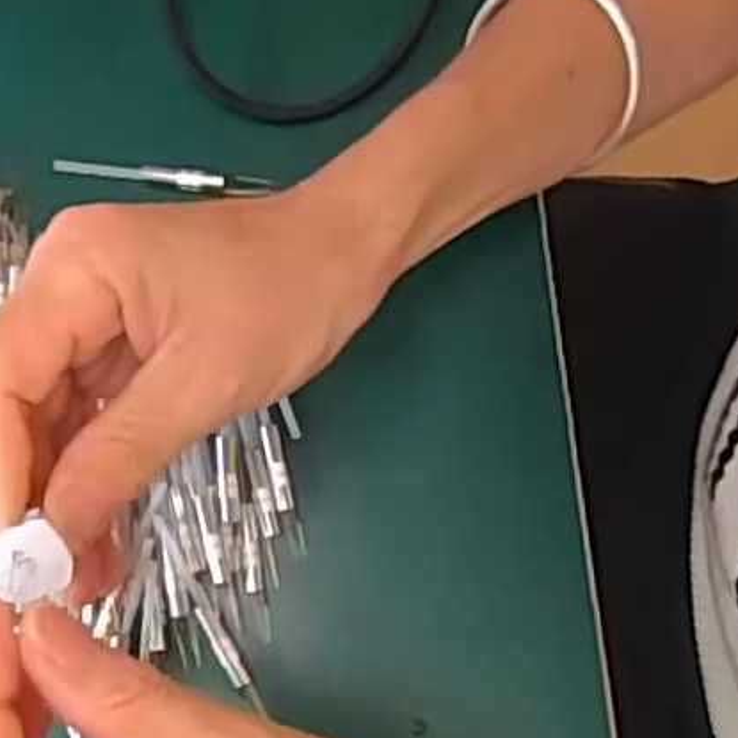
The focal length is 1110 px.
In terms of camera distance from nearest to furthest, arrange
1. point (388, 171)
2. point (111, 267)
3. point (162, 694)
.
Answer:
1. point (162, 694)
2. point (111, 267)
3. point (388, 171)

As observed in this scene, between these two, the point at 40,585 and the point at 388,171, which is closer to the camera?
the point at 40,585

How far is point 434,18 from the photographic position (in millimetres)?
413

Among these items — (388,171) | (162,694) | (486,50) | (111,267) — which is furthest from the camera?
(486,50)

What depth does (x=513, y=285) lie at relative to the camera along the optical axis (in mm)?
370

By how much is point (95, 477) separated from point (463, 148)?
0.139 m

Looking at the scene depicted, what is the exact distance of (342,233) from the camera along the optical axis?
29.0 cm

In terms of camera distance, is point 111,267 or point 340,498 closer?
point 111,267

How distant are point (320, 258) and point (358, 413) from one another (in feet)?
0.292

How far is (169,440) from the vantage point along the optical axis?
0.267 m

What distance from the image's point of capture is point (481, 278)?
369 mm

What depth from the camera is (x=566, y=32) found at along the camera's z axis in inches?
13.64

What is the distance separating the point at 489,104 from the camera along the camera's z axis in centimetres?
32.5

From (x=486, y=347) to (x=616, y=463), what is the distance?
0.153m

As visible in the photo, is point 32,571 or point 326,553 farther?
point 326,553

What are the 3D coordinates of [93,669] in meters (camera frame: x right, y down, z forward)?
(-0.058, 0.063, 0.228)

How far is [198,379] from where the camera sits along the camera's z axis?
267 mm

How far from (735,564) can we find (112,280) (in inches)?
11.38

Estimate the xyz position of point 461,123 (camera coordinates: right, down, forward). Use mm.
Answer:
(26, -69, 319)

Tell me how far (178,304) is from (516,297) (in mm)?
142

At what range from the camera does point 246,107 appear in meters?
0.388

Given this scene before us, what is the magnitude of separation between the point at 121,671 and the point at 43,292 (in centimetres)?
8.8

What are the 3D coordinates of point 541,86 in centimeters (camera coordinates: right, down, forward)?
(5.1, -8.4, 34.0)
